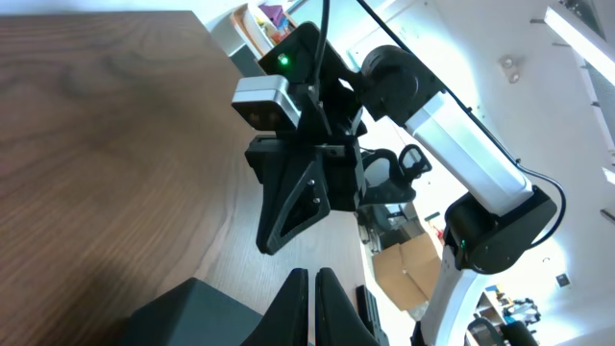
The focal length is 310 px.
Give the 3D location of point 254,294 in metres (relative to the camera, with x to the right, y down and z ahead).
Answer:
(-0.077, 0.168, 0.433)

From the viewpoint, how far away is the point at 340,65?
1.000 feet

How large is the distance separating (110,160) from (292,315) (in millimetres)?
359

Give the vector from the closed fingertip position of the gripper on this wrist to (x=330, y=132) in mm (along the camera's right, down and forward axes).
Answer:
(18, -69, 174)

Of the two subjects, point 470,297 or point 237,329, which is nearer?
point 237,329

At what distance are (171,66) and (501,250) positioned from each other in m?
0.597

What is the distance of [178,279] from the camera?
1.114 ft

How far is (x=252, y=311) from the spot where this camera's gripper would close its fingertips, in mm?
208

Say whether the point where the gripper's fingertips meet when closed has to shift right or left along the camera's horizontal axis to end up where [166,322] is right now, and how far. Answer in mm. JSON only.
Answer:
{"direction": "left", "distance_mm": 100}

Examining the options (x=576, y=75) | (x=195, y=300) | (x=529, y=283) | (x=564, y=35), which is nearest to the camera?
(x=195, y=300)

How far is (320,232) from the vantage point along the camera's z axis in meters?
0.760

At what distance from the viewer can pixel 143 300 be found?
294mm

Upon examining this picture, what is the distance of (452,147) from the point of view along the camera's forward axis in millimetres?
337

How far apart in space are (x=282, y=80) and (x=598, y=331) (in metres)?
5.473

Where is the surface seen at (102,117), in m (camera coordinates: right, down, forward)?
(-0.245, -0.066, 0.365)

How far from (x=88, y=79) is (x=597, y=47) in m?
3.800

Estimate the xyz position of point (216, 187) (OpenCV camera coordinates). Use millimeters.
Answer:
(-146, 22, 490)

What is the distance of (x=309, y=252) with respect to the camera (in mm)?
654

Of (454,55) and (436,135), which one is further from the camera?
(454,55)

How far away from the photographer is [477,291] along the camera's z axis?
1.431 feet

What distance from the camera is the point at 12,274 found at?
22.2 cm

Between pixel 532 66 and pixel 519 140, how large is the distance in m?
0.820

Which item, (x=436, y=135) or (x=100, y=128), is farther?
(x=100, y=128)

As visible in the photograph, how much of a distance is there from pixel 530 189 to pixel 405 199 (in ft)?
5.127

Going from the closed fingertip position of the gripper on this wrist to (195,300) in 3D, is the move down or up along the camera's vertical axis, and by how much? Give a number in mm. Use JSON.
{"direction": "down", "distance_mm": 63}

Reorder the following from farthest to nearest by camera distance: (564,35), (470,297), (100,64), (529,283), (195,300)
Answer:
(529,283), (564,35), (470,297), (100,64), (195,300)

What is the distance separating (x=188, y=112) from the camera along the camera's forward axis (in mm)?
535
